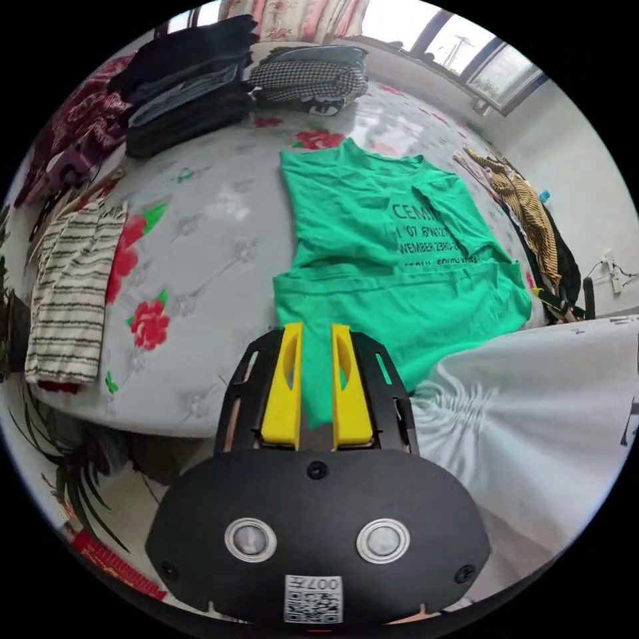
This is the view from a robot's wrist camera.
depth from camera for the surface at (162,362)
(Unit: cm) Number only. 20.3
Let me know the depth of the surface at (206,410). (Unit: cm) Number only. 20.5
I need the actual distance from the surface at (162,362) to the surface at (206,410), not the on-screen one. (Unit: cm) Number only. 9.4
Not the pixel distance, the real one: how far is the surface at (426,231) from the surface at (213,385)? (Unit: cm) Number only. 44.9
Estimate the camera's range to the surface at (262,224). (Unit: cm) Number only. 26.2
In three-dimensional space, how far apart are the surface at (262,224) and the surface at (345,170)? (Unit: cm) Number only. 19.4
I need to know which of the surface at (247,225) and the surface at (213,385) is farther from the camera. surface at (247,225)
